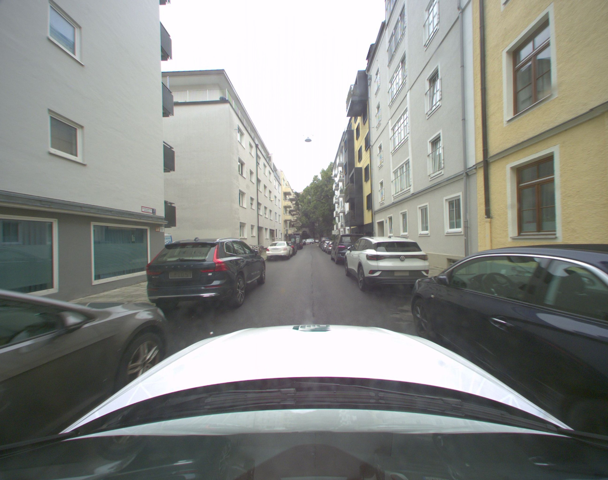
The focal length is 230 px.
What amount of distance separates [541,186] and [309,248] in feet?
113

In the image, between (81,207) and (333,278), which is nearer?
(81,207)

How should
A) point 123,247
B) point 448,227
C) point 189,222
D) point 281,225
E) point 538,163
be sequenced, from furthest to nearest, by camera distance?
point 281,225 > point 189,222 > point 448,227 > point 123,247 > point 538,163

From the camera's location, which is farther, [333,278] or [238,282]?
[333,278]

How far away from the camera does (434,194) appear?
10.5 metres

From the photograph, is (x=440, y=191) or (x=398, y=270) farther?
(x=440, y=191)

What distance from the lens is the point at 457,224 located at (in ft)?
29.8

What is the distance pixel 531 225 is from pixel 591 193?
1.73m

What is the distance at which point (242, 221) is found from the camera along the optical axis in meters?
20.3

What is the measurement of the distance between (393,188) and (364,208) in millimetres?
8664

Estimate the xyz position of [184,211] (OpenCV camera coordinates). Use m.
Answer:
(-9.76, -2.15, 17.87)

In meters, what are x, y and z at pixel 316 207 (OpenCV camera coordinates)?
(2.05, -7.63, 56.76)

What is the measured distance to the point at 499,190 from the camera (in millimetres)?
6893

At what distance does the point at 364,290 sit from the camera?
20.4ft

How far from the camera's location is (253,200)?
24702 millimetres

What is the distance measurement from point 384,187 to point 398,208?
330cm

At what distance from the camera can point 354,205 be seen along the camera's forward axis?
1070 inches

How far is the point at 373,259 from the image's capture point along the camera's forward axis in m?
6.14

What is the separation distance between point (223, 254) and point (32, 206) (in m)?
4.25

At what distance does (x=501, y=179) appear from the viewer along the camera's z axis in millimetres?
6811

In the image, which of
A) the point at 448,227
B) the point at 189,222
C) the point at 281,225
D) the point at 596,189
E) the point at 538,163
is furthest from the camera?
the point at 281,225

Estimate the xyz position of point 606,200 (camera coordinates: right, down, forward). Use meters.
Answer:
(5.77, -0.73, 4.41)

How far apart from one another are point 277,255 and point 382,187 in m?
9.98
